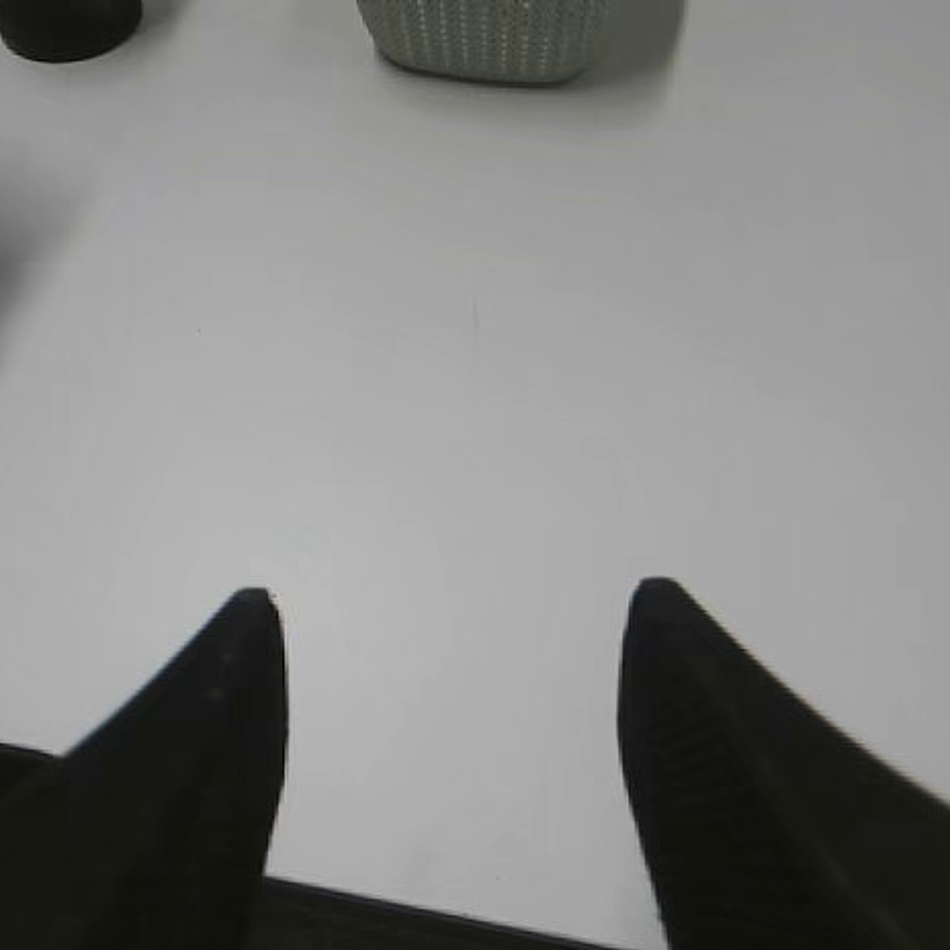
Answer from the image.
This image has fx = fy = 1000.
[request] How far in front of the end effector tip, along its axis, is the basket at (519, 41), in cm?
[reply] Something like 42.5 cm.
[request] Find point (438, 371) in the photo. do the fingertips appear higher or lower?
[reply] In the photo, the fingertips appear lower than point (438, 371).
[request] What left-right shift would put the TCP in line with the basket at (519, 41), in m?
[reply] I'd say 0.038 m to the right.
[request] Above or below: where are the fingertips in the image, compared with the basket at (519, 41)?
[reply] In the image, the fingertips are below the basket at (519, 41).
